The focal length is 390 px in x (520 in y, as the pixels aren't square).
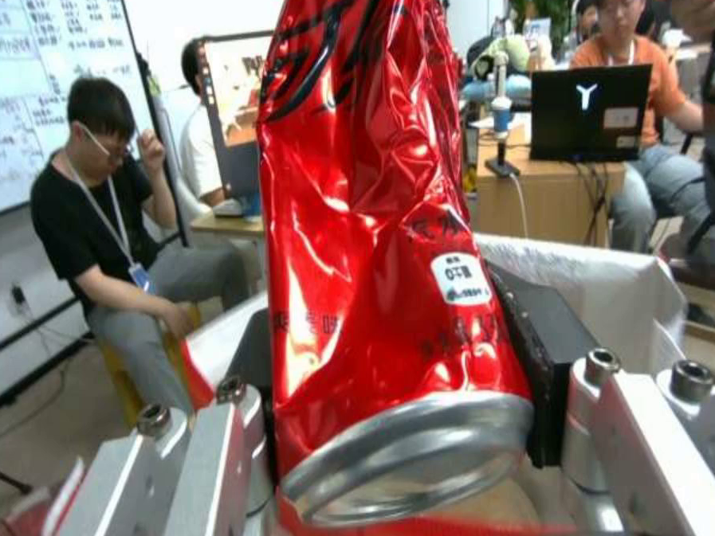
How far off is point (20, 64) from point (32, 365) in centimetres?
119.2

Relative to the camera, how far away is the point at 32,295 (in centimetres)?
213.3

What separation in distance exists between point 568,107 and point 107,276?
1.719m

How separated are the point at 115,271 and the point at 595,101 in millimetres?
1777

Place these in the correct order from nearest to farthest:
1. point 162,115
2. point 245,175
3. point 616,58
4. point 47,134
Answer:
point 245,175 < point 616,58 < point 47,134 < point 162,115

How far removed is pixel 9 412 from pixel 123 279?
1112mm

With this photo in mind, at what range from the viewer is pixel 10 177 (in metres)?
1.854

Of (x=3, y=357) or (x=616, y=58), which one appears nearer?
(x=616, y=58)

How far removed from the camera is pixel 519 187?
4.222ft

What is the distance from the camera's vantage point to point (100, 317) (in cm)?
146.5

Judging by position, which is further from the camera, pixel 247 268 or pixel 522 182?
pixel 247 268

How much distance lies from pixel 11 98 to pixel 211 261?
115.8 centimetres

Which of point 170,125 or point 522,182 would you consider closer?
point 522,182

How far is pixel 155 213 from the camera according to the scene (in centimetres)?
170.4

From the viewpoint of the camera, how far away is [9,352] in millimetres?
2056

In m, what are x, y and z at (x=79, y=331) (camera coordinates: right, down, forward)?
(-1.691, 0.291, 2.361)

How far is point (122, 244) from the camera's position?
1524 millimetres

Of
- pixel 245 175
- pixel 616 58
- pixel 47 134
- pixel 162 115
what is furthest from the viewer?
pixel 162 115

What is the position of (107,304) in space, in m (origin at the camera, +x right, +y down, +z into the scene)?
(-0.927, 0.102, 1.439)

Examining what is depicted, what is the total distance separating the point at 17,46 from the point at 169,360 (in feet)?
4.614

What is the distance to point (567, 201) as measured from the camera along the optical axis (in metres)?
1.282

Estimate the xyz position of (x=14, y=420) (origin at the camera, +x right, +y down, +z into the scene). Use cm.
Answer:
(-171.5, 57.5, 195.1)

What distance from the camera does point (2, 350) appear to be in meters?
2.026
